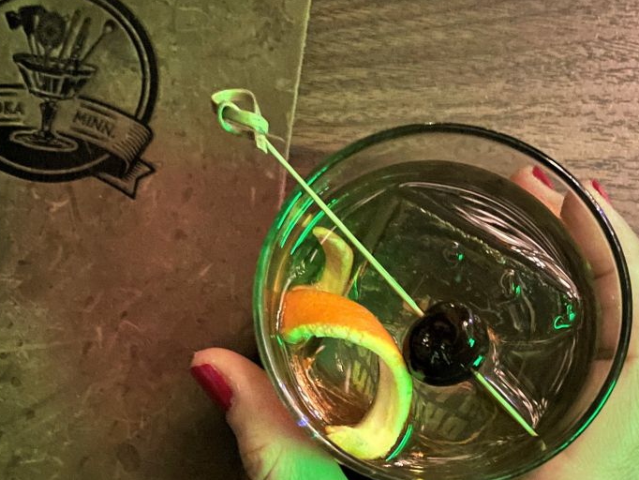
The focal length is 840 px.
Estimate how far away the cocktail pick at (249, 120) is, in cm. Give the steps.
Edge pixels: (215, 110), (537, 434)
True size ≈ 10.5 cm
Apparent size = √((537 - 215)² + (434 - 110)²) = 457 px
Distance = focal length · true size / apparent size = 840 · 10.5 / 457 = 19.3 cm
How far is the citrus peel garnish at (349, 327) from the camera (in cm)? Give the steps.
Edge pixels: (313, 232), (404, 434)
True size ≈ 5.0 cm
Apparent size = √((404 - 313)² + (434 - 232)²) = 222 px
Distance = focal length · true size / apparent size = 840 · 5.0 / 222 = 18.9 cm
